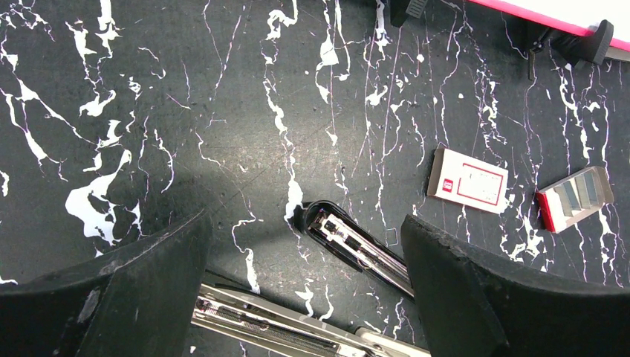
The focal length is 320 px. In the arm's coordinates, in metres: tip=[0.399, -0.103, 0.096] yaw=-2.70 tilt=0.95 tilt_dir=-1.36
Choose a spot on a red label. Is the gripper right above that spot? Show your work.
Red label: at (447, 186)
Where the gripper would land: (271, 211)
Offset right in the picture ≈ 0.138 m
Offset up in the picture ≈ 0.019 m
Picture right, in the arm's axes = (cos(yaw), sin(yaw)) = (cos(-2.70), sin(-2.70)) = (-0.904, -0.427)
Picture up, in the arm's axes = (-sin(yaw), cos(yaw)) = (0.427, -0.904)
Move = offset right * picture right + offset up * picture up = 0.138 * (-0.904, -0.427) + 0.019 * (0.427, -0.904) = (-0.117, -0.076) m
Target = tip + move = (0.399, -0.103) + (-0.117, -0.076) = (0.282, -0.179) m
Length of the move = sqrt((-0.117)^2 + (-0.076)^2) = 0.140 m
Lined up (within 0.02 m)? 0.140 >= 0.02, so no
